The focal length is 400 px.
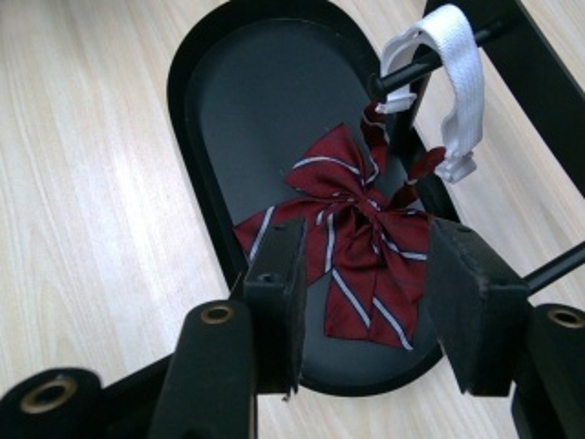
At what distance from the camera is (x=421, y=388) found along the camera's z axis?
10.20 inches

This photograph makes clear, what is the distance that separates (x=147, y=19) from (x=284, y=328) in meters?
0.35

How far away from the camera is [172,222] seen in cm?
30.5

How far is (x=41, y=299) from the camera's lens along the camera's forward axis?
302 mm

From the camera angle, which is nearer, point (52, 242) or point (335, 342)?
point (335, 342)

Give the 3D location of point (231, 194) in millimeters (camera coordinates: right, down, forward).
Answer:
(-45, -18, 302)

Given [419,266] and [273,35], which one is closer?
[419,266]

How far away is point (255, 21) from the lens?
32.7 centimetres

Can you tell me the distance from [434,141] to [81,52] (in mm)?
300

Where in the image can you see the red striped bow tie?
(353,247)

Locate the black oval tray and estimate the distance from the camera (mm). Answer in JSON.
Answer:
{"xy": [216, 117], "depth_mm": 317}

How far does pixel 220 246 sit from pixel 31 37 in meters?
0.25

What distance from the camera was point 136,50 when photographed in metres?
0.34

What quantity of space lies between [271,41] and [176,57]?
0.249 feet

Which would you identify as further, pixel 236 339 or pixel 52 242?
pixel 52 242

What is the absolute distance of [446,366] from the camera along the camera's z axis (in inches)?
10.26

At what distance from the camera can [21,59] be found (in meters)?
0.35

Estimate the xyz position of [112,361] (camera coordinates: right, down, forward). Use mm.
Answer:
(-124, 98, 287)

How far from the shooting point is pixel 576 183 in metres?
0.11
